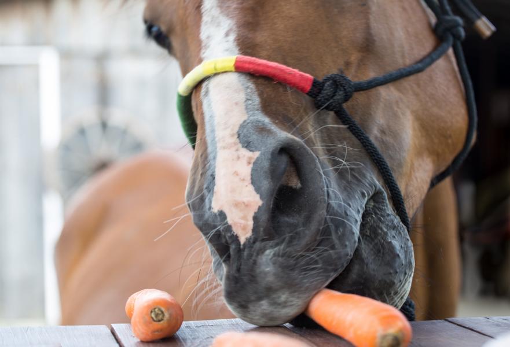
So how far away from us is the rope knot near (333, 92) in this picture?
1. 44 cm
2. 149 cm
3. 275 cm
4. 81 cm
Answer: 4
Tell me how far into the scene the spot at pixel (345, 268) sits, measured from the camera.
1. 138 cm
2. 257 cm
3. 74 cm
Answer: 3
Find the real distance, not the image one, between the colorful noseband near (231, 67) and the rope knot near (333, 92).
1. 5 cm
2. 2 cm
3. 10 cm
Answer: 3
How far is the colorful noseband near (231, 67) from me, looking through this camera?
1. 23 cm
2. 78 cm
3. 35 cm
4. 52 cm
Answer: 2
